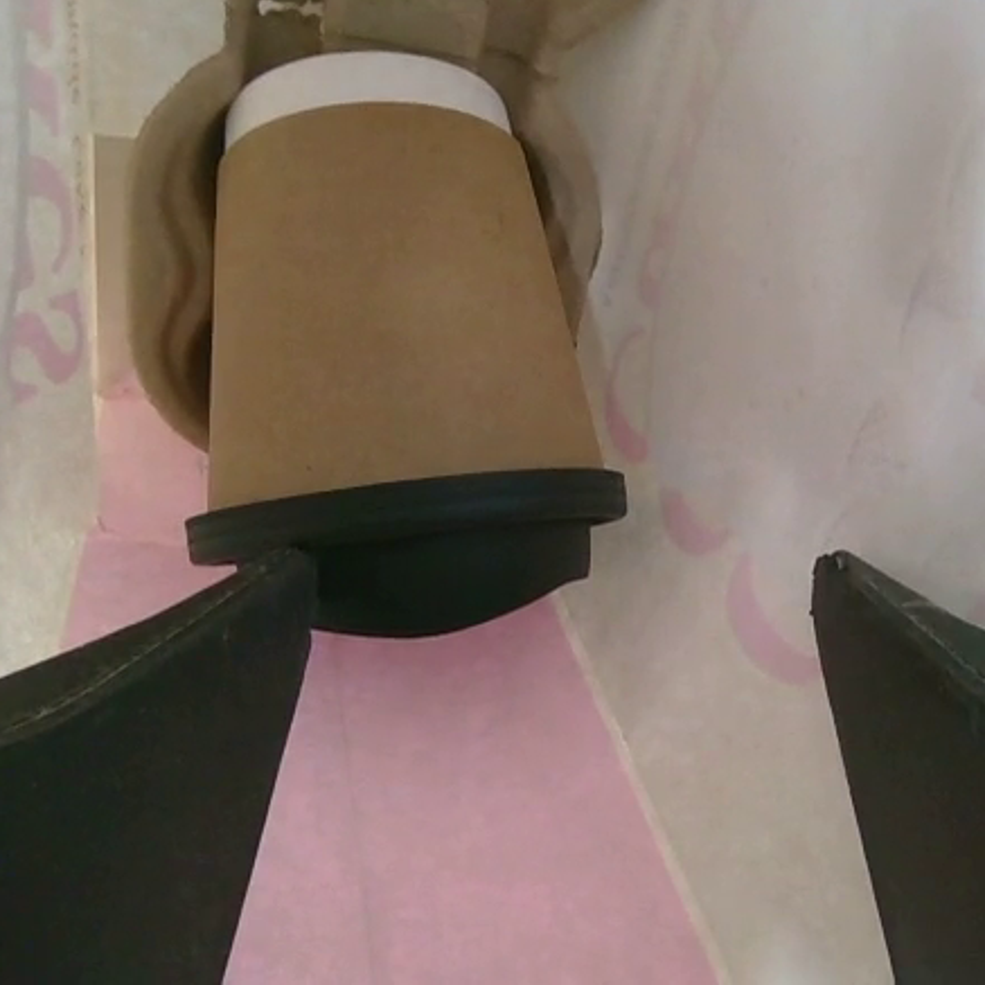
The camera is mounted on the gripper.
Input: Are my fingertips within 0.1 m of the tan paper cup?
Options: Yes | No
Output: Yes
